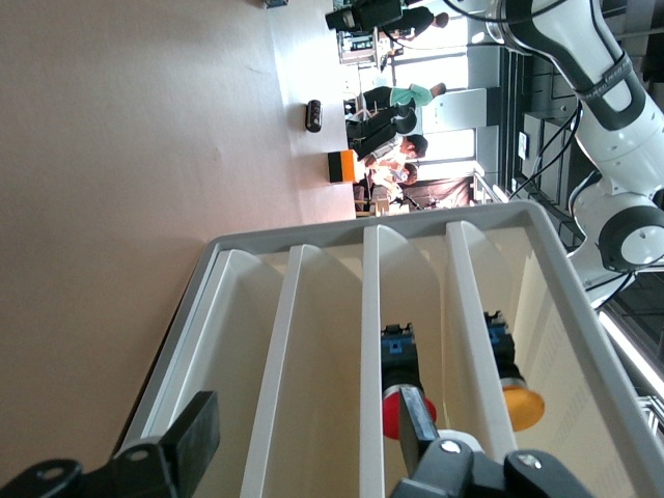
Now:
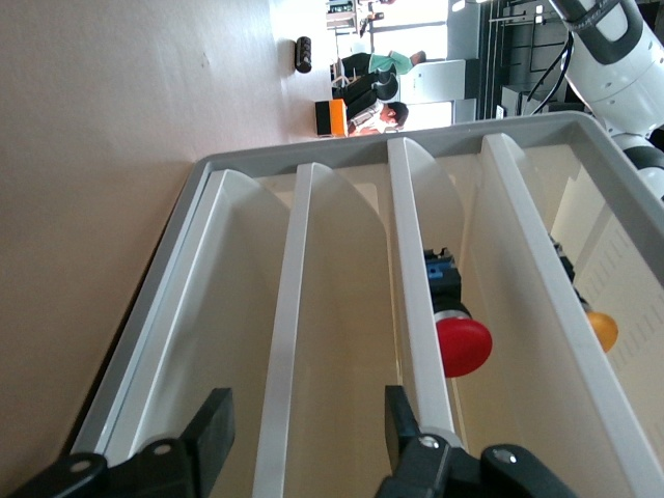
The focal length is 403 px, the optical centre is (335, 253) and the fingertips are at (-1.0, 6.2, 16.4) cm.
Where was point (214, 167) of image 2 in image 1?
[222, 247]
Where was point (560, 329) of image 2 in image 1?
[481, 406]
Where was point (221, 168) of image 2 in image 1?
[228, 248]
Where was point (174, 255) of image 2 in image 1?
[187, 325]
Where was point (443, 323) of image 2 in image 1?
[394, 394]
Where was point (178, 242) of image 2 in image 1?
[191, 314]
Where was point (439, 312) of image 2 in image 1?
[393, 386]
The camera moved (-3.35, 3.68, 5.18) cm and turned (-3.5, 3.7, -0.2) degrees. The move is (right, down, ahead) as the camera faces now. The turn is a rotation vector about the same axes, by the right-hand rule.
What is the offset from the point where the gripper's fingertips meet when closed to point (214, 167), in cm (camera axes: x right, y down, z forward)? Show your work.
In image 1: (222, 247)
Lens distortion: small
Corrected for the turn = (222, 247) rotated by (3.5, -3.7, 0.2) degrees = (193, 221)
Disparity in y = 221 − 167 = 54 px
Pixels from centre = 221 − 253 = -32 px
Depth = (focal length × move down − pixels from centre × move ahead) ÷ disparity = (403 × 3.68 − (-32) × 5.18) ÷ 54 = (1483.04 − (-165.76)) ÷ 54 = 1648.8 ÷ 54 = 30.5 cm
Right of the camera = (x − centre x) × depth ÷ focal length = (214 − 335) × 30.5 ÷ 403 = -9.2 cm
Down from the camera = (y − centre y) × depth ÷ focal length = (167 − 253) × 30.5 ÷ 403 = -6.5 cm
From the fingertips = (right, down, depth) − fingertips = (-9.2, -6.5, 30.5) − (-1.0, 6.2, 16.4) = (-8.2, -12.7, 14.1) cm
Would closing now pinch that exact spot? no
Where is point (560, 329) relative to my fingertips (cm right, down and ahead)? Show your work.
In image 1: (481, 406)
Lens distortion: small
Corrected for the turn = (481, 406) rotated by (3.5, -3.7, 0.2) degrees = (449, 376)
Disparity in x = 449 − 560 = -111 px
Pixels from centre = 449 − 335 = 114 px
Depth = (focal length × move right − pixels from centre × move ahead) ÷ disparity = (403 × (-3.35) − 114 × 5.18) ÷ (-111) = (-1350.05 − 590.52) ÷ (-111) = -1940.57 ÷ (-111) = 17.5 cm
Right of the camera = (x − centre x) × depth ÷ focal length = (560 − 335) × 17.5 ÷ 403 = 9.8 cm
Down from the camera = (y − centre y) × depth ÷ focal length = (329 − 253) × 17.5 ÷ 403 = 3.3 cm
From the fingertips = (right, down, depth) − fingertips = (9.8, 3.3, 17.5) − (-1.0, 6.2, 16.4) = (10.8, -2.9, 1.1) cm
Would closing now pinch that exact spot? no
